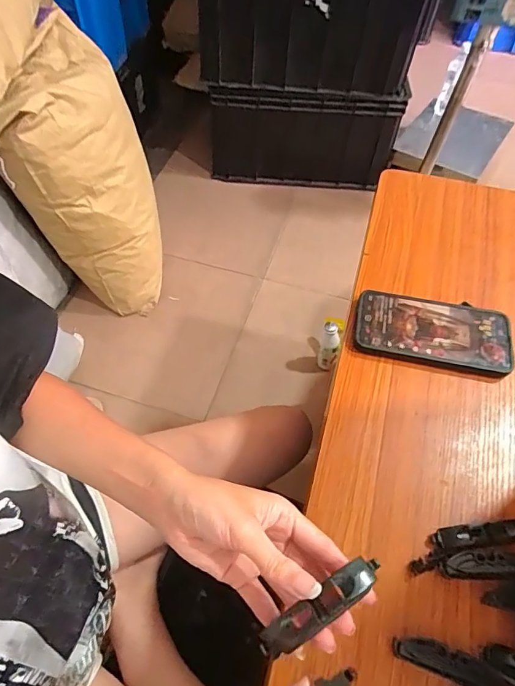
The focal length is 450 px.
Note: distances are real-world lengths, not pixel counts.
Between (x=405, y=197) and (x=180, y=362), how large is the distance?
2.544ft

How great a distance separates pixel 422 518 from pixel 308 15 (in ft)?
4.623

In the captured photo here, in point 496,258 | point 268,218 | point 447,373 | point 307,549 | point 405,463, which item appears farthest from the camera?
point 268,218

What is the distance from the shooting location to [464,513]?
0.390 metres

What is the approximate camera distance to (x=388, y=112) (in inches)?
57.38

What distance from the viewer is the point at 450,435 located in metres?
0.434

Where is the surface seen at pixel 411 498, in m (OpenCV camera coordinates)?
(0.137, 0.139, 0.397)

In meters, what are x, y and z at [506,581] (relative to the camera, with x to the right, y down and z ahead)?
(0.199, 0.191, 0.355)

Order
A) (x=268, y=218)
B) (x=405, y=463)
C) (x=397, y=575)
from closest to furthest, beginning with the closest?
1. (x=397, y=575)
2. (x=405, y=463)
3. (x=268, y=218)

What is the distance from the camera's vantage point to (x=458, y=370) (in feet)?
1.543

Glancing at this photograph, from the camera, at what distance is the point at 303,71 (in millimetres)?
1428

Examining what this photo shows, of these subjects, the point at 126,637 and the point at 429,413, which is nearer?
the point at 429,413

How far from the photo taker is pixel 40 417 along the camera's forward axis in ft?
1.144

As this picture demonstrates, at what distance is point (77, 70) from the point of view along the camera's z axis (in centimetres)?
102.1

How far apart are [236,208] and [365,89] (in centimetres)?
52.8

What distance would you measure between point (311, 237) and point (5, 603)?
58.12 inches

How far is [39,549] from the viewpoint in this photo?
361mm

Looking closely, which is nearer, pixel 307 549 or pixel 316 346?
pixel 307 549

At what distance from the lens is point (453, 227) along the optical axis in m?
0.611

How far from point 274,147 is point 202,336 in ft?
3.056

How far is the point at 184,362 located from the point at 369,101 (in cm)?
99.3

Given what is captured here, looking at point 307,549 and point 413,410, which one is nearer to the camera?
point 307,549

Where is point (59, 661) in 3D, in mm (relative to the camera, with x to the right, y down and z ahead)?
(-183, 295, 392)
